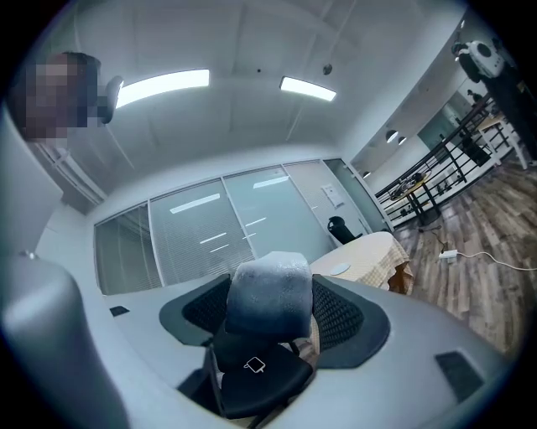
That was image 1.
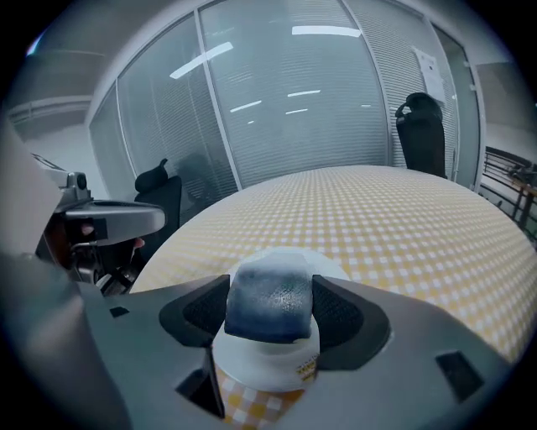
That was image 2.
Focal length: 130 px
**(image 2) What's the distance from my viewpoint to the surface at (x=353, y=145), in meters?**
0.66

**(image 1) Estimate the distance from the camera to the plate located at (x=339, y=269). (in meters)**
0.76

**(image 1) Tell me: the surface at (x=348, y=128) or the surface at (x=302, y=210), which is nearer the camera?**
surface at (x=302, y=210)

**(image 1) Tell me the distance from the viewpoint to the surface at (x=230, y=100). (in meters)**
1.82

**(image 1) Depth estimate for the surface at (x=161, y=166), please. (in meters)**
1.60

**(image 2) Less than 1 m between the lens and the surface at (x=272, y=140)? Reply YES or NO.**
YES

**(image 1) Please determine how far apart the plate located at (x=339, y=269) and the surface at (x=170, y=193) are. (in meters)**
2.06

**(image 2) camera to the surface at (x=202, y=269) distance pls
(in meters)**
0.19

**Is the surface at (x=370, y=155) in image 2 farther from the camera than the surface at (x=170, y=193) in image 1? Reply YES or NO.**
NO

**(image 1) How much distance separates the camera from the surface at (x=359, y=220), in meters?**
2.13

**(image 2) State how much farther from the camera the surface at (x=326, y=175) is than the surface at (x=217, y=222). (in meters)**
0.18

